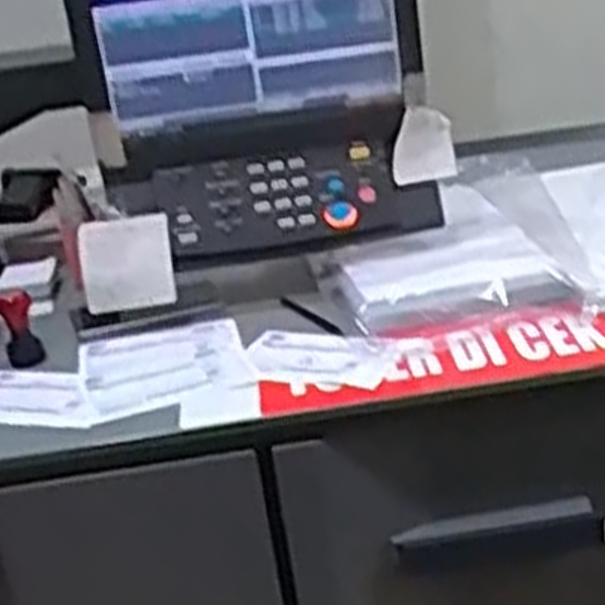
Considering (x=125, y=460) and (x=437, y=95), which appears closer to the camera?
(x=125, y=460)

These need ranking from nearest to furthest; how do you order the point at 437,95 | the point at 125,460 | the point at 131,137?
the point at 125,460 → the point at 131,137 → the point at 437,95

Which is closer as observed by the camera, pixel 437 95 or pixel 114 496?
pixel 114 496

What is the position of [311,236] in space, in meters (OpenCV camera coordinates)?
(0.010, -0.070, 1.309)

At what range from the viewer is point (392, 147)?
1.308 m

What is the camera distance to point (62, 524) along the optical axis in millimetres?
1113

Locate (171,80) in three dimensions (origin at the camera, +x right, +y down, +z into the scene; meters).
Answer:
(-0.133, -0.228, 1.289)

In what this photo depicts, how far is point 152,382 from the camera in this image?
46.89 inches

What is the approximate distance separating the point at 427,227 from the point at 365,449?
1.058 feet

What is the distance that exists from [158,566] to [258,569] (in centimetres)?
9.5

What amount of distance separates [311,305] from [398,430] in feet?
0.805

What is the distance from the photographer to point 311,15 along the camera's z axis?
1.315m

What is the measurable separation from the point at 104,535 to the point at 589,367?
477 mm

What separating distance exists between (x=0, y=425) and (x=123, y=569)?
176mm

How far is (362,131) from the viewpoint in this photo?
1306 millimetres

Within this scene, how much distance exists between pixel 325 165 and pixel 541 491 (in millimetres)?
425

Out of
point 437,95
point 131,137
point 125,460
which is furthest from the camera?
point 437,95

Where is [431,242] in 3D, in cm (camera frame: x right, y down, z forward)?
(14.1, -6.6, 131.7)

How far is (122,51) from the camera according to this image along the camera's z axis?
1296mm

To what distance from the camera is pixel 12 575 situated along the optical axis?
1159mm

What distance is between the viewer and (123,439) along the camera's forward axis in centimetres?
109.3

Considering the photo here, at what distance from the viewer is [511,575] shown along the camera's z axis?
1188 millimetres

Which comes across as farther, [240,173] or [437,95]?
[437,95]
